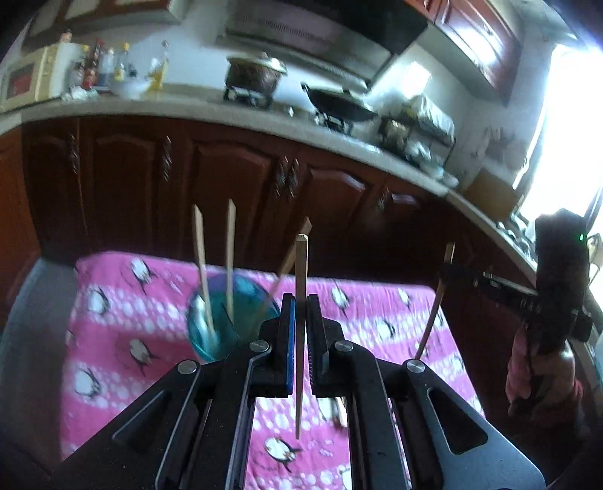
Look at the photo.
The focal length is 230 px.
How far is pixel x=385, y=247 located from pixel x=331, y=270? I need it in mm. A rough figure will do.
Answer:
about 300 millimeters
So which is further, pixel x=458, y=362 or pixel x=378, y=144?
Answer:
pixel x=378, y=144
From the camera's point of view, how much farther is pixel x=385, y=247 than pixel x=351, y=367? I need it in mm. A rough figure will do.
Answer:
about 1054 millimeters
From where this photo was taken, how far away is pixel x=281, y=172? I need it in mm. A rough figure will do.
Answer:
about 765 millimeters
Find the distance between pixel x=331, y=270 and the camera. I need it in mm. A rough figure will do.
Answer:
about 1131 millimeters
From the camera's point of view, is pixel x=148, y=110 more than 390 millimeters away?
Answer:
yep
